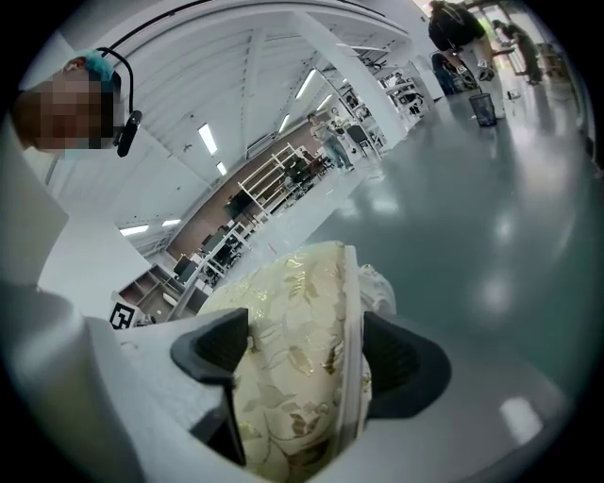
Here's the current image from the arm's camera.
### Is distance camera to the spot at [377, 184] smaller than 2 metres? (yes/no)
Yes

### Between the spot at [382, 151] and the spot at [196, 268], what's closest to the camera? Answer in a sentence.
That would be the spot at [382, 151].

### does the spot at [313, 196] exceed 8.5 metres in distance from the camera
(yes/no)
No

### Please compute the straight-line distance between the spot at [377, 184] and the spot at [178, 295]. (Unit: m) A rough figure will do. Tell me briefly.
Estimated: 2.6 metres.

